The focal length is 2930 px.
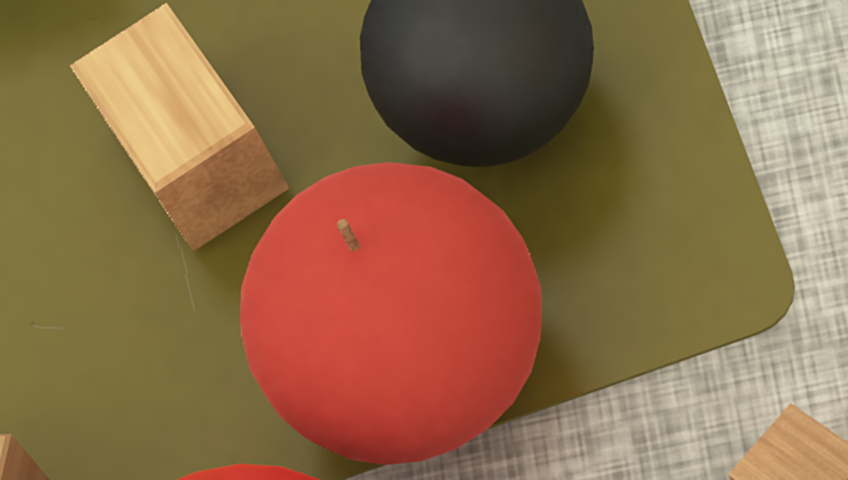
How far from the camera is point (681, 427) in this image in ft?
2.23

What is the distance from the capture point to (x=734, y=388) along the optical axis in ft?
2.24

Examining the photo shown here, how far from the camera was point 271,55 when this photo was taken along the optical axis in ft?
2.49

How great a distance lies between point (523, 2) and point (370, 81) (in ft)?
0.14

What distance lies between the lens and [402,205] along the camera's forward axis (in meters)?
0.65

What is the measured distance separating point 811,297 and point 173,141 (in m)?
0.16

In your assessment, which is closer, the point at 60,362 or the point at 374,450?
the point at 374,450

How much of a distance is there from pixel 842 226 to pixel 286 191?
0.462ft

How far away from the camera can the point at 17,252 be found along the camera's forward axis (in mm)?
749

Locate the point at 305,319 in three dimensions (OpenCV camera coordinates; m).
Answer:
(-0.026, 0.018, 0.647)

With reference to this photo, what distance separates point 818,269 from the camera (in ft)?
2.27

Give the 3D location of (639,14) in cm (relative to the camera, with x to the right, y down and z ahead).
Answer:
(5.4, -5.7, 73.8)

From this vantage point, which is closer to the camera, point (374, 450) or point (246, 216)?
point (374, 450)

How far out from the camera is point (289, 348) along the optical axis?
0.65 meters

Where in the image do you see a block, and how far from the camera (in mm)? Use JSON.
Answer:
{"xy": [180, 126], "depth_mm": 715}

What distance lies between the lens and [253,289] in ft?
2.17

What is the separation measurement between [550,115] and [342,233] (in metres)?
0.08

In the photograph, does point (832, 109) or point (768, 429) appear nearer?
point (768, 429)
